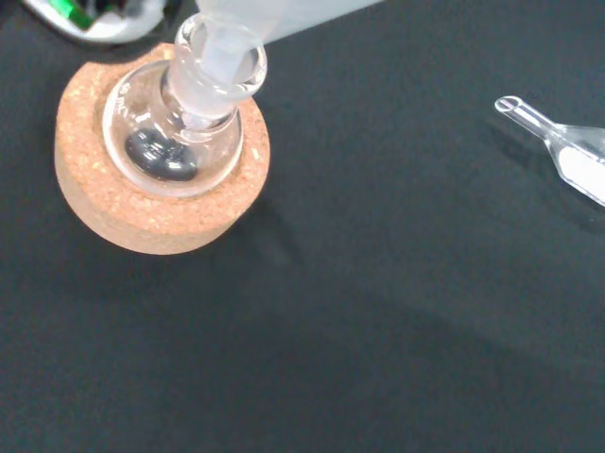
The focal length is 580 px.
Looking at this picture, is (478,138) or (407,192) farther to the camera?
(478,138)

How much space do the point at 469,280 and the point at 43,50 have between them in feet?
0.721

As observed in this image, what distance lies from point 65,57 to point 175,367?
13.4 cm

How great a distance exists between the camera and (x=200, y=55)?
161mm

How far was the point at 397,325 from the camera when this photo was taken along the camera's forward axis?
0.876 ft

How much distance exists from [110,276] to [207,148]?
6.3 cm

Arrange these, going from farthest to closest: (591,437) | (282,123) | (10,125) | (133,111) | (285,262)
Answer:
1. (591,437)
2. (282,123)
3. (285,262)
4. (10,125)
5. (133,111)

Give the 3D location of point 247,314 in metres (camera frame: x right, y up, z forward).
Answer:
(-0.024, -0.036, 0.239)

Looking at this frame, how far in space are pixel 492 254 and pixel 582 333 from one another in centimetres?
6.8

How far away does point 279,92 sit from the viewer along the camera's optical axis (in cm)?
27.8

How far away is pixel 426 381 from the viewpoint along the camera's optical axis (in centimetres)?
26.4

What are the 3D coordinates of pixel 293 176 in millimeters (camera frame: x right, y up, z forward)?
(-5, 24, 267)

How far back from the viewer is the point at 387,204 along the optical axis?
28.5 cm

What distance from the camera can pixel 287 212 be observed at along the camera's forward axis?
0.854ft

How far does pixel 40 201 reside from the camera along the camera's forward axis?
21.9cm

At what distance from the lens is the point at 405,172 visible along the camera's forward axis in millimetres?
295

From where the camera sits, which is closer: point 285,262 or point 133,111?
point 133,111

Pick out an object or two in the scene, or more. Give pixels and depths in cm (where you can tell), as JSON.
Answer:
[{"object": "cork ring", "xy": [108, 208]}, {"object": "flask", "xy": [179, 141], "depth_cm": 20.1}]
